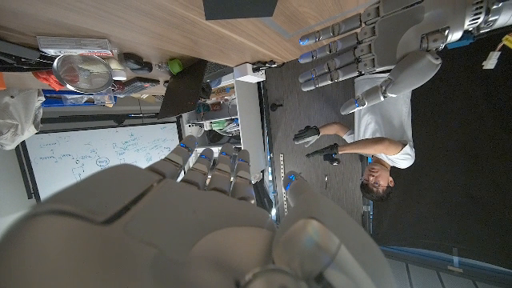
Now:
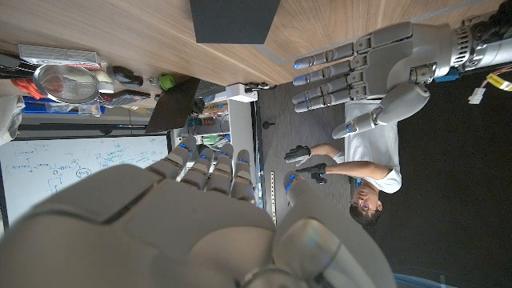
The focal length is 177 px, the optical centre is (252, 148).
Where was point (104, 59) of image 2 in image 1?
[115, 46]
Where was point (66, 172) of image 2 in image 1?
[87, 161]
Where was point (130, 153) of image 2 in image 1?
[144, 141]
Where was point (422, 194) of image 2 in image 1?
[436, 168]
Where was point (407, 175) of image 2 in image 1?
[420, 149]
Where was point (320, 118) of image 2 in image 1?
[329, 96]
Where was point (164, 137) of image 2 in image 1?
[174, 124]
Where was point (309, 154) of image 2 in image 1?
[318, 133]
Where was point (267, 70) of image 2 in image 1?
[275, 47]
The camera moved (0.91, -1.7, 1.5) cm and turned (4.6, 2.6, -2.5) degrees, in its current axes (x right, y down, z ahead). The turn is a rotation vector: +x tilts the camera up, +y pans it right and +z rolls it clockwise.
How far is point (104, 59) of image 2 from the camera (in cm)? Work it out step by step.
In image 1: (115, 46)
Lens distortion: small, but non-square pixels can throw off triangulation
Estimated depth ≈ 50.5 cm
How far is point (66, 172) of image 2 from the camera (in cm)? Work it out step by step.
In image 1: (87, 161)
Lens distortion: small
Without the rotation = (87, 161) rotated by (-4.6, -2.6, 2.5) degrees = (69, 169)
Disparity in x = 69 - 66 = 3 px, too small to triangulate
Estimated depth ≈ 133.8 cm
